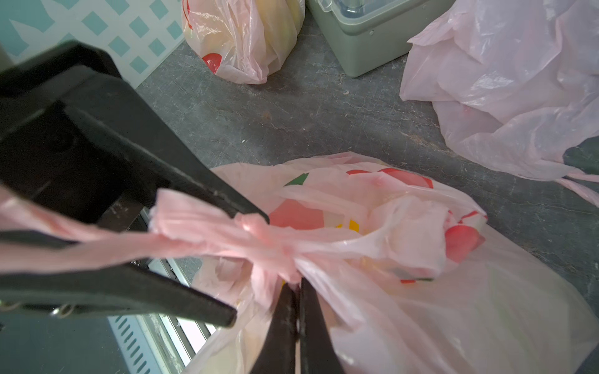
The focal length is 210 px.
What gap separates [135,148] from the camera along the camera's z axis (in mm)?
75

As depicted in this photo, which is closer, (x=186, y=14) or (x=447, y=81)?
(x=447, y=81)

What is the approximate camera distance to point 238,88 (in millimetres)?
407

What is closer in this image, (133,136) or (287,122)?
(133,136)

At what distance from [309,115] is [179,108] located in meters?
0.27

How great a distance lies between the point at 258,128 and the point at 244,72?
8.8cm

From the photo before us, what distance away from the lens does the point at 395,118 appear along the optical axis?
321 millimetres

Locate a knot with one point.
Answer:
(275,246)

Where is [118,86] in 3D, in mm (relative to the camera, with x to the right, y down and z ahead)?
(-67, -34, 79)

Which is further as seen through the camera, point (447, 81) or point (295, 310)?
point (447, 81)

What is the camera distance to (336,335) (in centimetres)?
9.6

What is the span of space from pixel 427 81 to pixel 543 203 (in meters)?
0.20

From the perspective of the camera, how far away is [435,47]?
22.5cm

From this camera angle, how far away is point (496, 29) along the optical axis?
0.18 m

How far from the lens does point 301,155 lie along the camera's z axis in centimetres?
33.7

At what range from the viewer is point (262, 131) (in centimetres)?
36.7

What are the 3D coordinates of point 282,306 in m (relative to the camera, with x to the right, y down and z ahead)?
(-0.005, 0.043, 0.077)

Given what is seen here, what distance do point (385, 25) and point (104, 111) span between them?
318 mm
